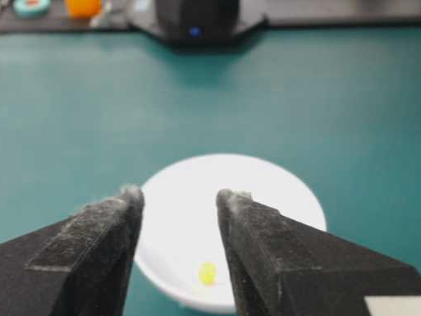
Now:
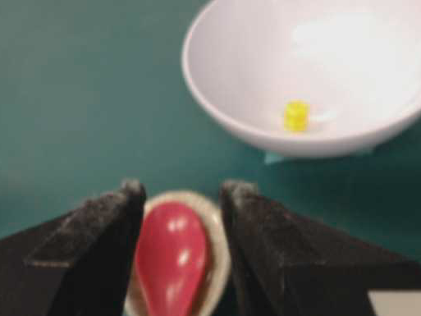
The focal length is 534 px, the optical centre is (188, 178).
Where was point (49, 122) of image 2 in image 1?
[3, 236]
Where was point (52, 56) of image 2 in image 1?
[13, 175]
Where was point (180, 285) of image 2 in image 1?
out of view
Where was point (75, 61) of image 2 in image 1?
[32, 183]
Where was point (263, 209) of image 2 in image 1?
on the gripper
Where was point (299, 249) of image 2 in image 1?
on the gripper
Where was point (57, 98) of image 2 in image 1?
[13, 214]
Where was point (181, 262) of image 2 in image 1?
out of view
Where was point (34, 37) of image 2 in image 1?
out of view
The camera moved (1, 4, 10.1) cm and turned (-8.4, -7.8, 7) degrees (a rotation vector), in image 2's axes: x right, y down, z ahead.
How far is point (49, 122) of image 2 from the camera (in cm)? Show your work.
Match in image 1: (3, 236)
Lens distortion: small
Without the rotation = (3, 236) rotated by (8.4, 7.8, -7) degrees = (86, 174)
Disparity in y = 174 - 122 = 52 px
Pixels from centre = 174 - 178 = -4 px
Depth = (focal length * move down - pixels from centre * move ahead) / disparity = (534 * 4 - (-4) * 10.1) / 52 = (2136 - (-40.4)) / 52 = 2176.4 / 52 = 41.9 cm
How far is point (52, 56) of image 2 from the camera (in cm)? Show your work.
Match in image 1: (13, 175)
Lens distortion: small
Without the rotation = (13, 175) rotated by (8.4, 7.8, -7) degrees = (86, 114)
Disparity in y = 114 - 56 = 58 px
Pixels from centre = 114 - 178 = -64 px
Depth = (focal length * move down - pixels from centre * move ahead) / disparity = (534 * 4 - (-64) * 10.1) / 58 = (2136 - (-646.4)) / 58 = 2782.4 / 58 = 48.0 cm
